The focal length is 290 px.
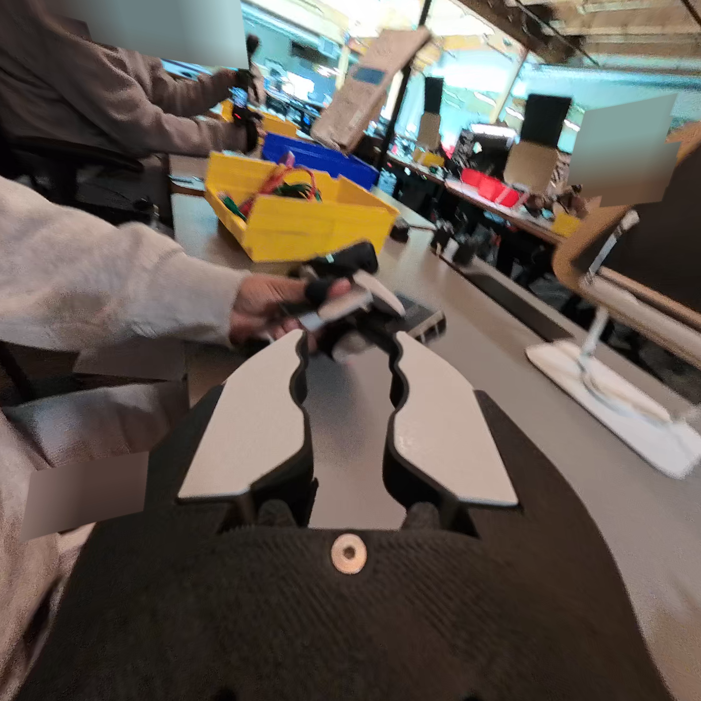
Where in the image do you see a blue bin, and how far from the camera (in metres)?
(318, 159), 0.764 metres

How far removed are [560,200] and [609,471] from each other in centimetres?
246.0

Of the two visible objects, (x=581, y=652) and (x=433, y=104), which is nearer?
(x=581, y=652)

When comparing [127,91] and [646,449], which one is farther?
[127,91]

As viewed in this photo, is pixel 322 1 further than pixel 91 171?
Yes

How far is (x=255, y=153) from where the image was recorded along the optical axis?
98.5 cm

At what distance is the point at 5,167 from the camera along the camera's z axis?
73.8 cm

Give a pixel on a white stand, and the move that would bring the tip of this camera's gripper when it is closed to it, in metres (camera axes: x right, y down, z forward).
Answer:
(606,398), offset (0.373, 0.077, 0.281)

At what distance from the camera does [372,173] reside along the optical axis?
2.788 feet

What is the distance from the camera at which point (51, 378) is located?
97.6 centimetres

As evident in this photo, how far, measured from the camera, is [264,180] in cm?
57.7

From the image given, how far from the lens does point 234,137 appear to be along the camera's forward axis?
878mm

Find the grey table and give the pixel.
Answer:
(493,379)

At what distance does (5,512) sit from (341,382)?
0.257 metres

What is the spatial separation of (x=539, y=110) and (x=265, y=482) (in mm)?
2289

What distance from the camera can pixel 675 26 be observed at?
4409mm

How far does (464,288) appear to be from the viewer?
0.637 meters

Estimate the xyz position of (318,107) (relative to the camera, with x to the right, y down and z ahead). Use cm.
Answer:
(-49.2, -370.2, 447.4)

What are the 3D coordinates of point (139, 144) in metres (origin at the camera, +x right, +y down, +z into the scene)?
(-0.534, -0.521, 0.743)

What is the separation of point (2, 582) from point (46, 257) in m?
0.224

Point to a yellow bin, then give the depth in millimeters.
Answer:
(341,231), 515 millimeters
